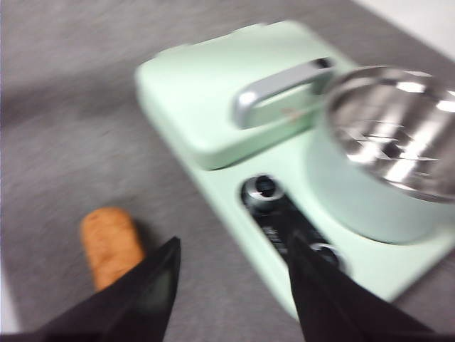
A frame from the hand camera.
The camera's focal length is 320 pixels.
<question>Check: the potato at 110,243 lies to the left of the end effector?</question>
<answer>Yes.</answer>
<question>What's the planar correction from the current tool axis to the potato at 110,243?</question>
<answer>Left: 4.4 inches; down: 3.8 inches.</answer>
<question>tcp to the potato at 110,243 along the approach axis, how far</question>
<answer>5.7 inches.</answer>
